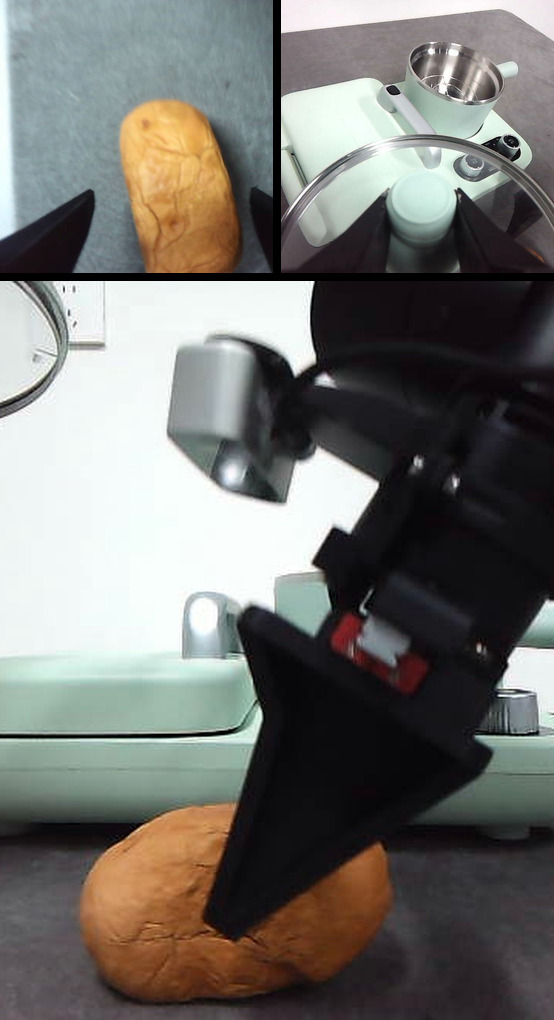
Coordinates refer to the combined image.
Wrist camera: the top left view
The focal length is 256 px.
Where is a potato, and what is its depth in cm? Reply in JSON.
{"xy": [178, 187], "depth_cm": 10.6}
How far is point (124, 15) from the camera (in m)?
0.176
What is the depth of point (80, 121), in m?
0.163
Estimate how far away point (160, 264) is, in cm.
10.2
